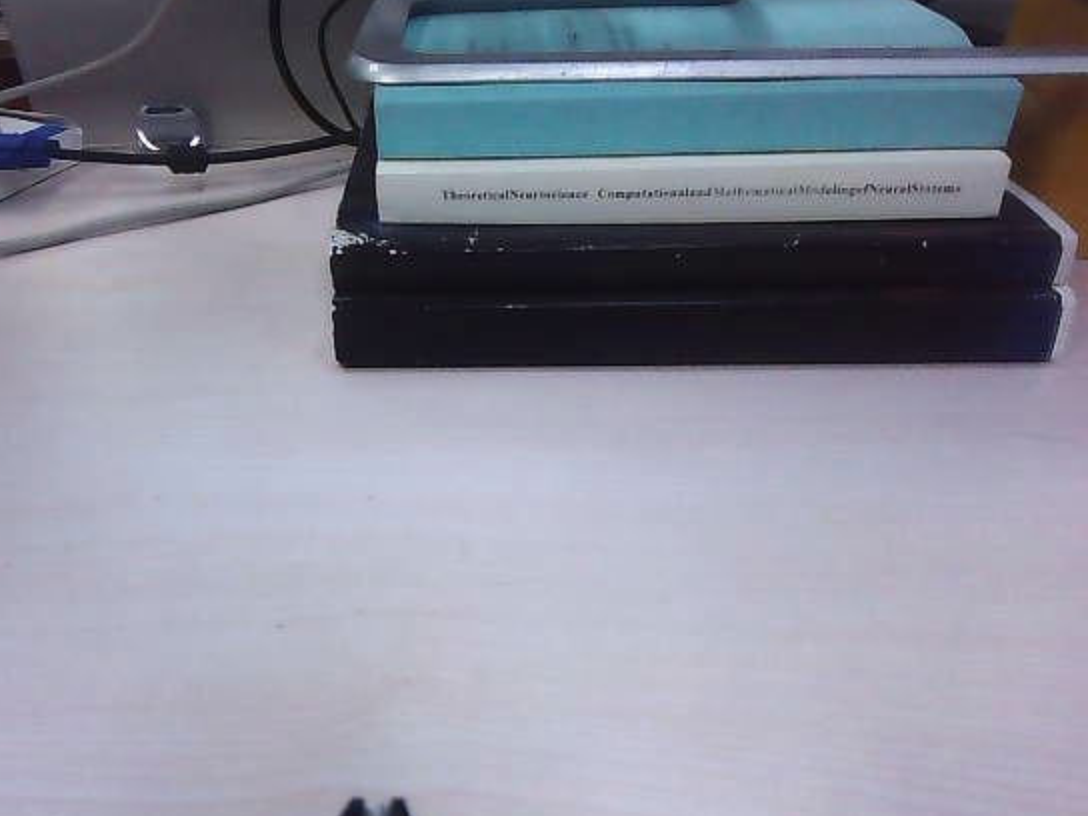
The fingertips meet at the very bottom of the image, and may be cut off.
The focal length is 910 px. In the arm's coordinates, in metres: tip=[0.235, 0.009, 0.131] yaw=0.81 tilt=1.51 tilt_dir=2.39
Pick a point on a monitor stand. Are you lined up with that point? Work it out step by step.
Monitor stand: pixel (689, 63)
Spot straight below the gripper: below the picture
Gap right in the picture ≈ 0.091 m
Gap up in the picture ≈ 0.327 m
Picture right, in the arm's axes = (cos(yaw), sin(yaw)) = (cos(0.81), sin(0.81)) = (0.689, 0.724)
Picture up, in the arm's axes = (-sin(yaw), cos(yaw)) = (-0.724, 0.689)
Move = gap right × picture right + gap up × picture up = 0.091 × (0.689, 0.724) + 0.327 × (-0.724, 0.689) = (-0.174, 0.291) m
Goal = tip + move = (0.235, 0.009) + (-0.174, 0.291) = (0.061, 0.300) m
Distance to move = √((-0.174)² + 0.291²) = 0.339 m
Lined up (within 0.02 m)? 0.339 ≥ 0.02, so no
